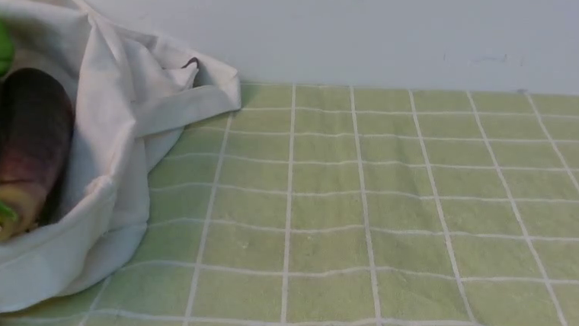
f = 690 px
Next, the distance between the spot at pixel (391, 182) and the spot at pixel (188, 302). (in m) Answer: Straight line: 0.164 m.
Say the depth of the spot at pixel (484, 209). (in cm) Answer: Roughly 42.7 cm.
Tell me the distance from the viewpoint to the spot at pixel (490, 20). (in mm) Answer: I'd estimate 517 mm.
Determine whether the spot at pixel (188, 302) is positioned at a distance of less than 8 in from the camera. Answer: No
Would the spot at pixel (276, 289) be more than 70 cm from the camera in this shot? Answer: No
